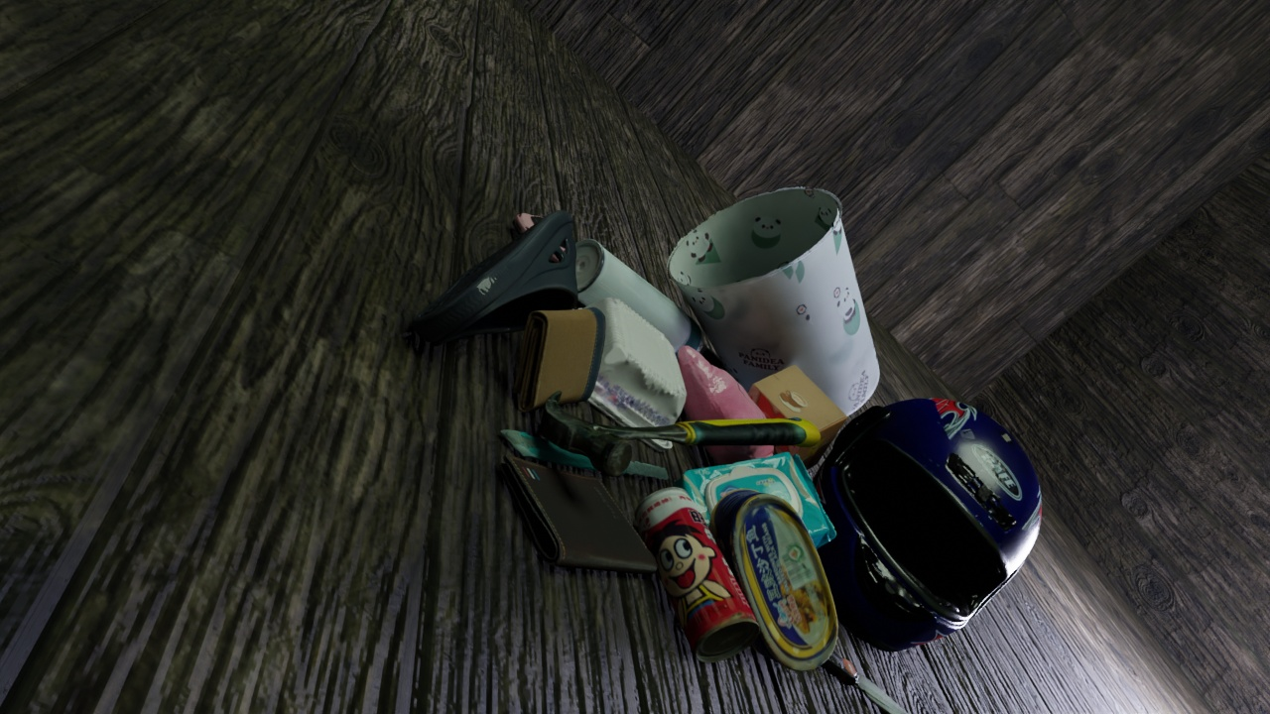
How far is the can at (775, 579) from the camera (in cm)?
73.8
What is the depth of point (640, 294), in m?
1.042
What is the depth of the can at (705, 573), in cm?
71.4
